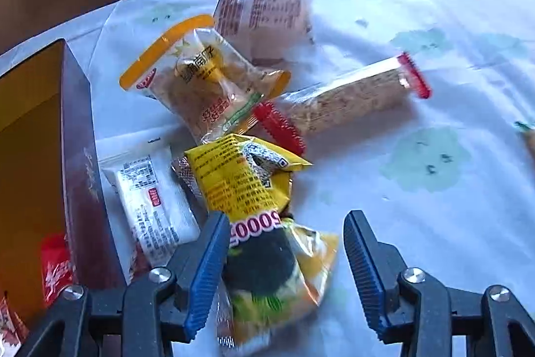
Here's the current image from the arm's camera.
If the gold-lined box located at (77, 137) were picked up and set down at the pale packet located at (263, 10), it would have traveled across the image to the right.
Pushing the pale packet located at (263, 10) to the yellow-green snack packet located at (277, 275) moves it, in depth from the camera, closer
Looking at the image, the grain bar is positioned relative to the yellow packet located at (242, 177) in this vertical direction: up.
Horizontal move in the image needed to bring the gold-lined box located at (77, 137) to the yellow-green snack packet located at (277, 275): right.
In image terms, the vertical direction the pale packet located at (263, 10) must move to reach the yellow packet located at (242, 177) is down.
the yellow-green snack packet located at (277, 275) is the destination; in depth from the camera, the grain bar goes closer
For the yellow packet located at (242, 177) to get to the grain bar, it must be dragged across the image to the right.
